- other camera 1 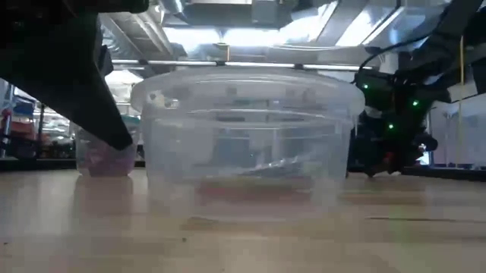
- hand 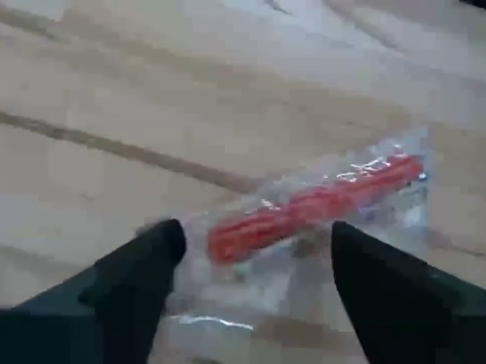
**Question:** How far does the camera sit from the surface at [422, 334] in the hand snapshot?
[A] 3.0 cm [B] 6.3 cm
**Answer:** [B]

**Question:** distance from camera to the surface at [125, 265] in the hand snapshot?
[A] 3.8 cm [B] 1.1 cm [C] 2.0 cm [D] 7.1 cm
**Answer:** [D]

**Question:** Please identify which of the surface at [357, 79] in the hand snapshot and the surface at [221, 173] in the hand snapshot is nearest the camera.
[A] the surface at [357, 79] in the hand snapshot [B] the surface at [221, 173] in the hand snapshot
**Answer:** [B]

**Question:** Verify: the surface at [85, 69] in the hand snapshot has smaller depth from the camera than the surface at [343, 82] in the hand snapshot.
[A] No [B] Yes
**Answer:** [B]

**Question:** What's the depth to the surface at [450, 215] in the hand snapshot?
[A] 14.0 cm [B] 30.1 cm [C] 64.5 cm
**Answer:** [A]

